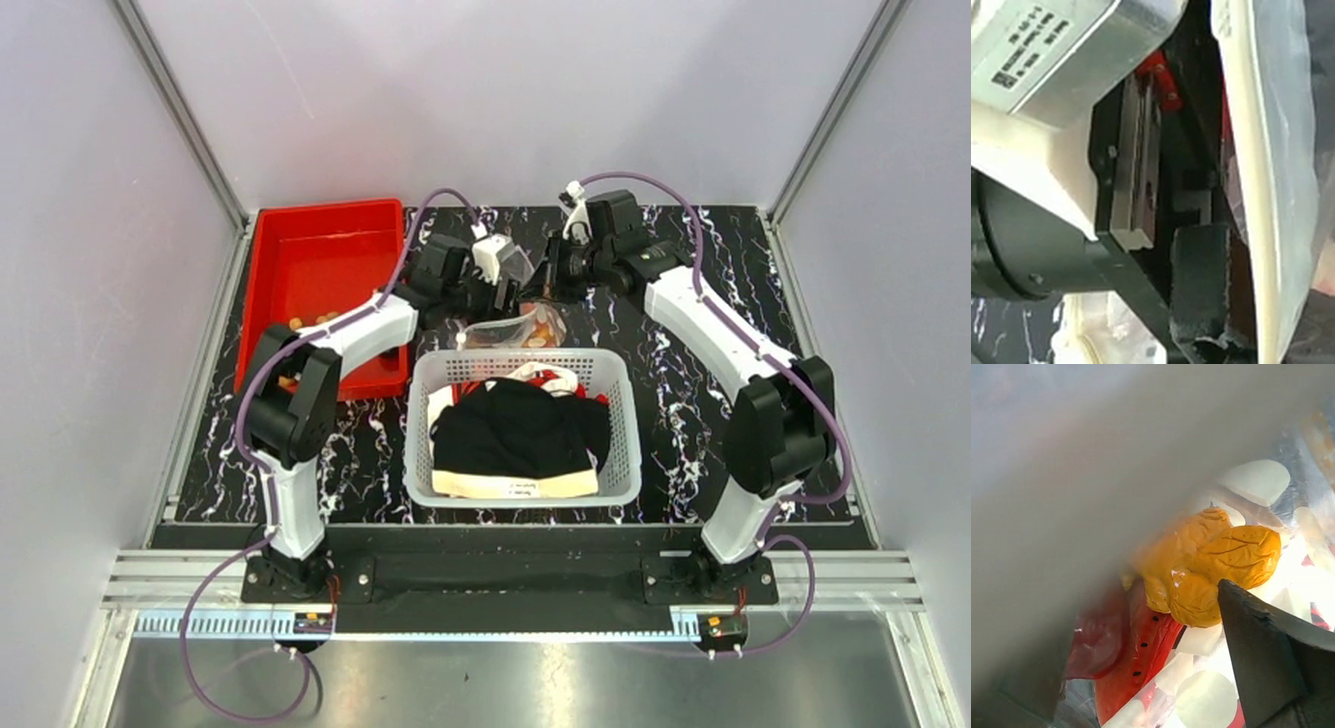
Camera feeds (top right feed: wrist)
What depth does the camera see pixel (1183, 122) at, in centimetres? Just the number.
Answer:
16.6
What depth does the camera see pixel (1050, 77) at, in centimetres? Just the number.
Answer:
12.2
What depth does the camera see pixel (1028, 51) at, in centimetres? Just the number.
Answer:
11.7
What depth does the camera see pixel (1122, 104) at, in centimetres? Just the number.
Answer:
15.8
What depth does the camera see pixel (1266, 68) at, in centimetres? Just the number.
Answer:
11.3
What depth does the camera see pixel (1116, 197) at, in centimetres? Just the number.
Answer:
15.2
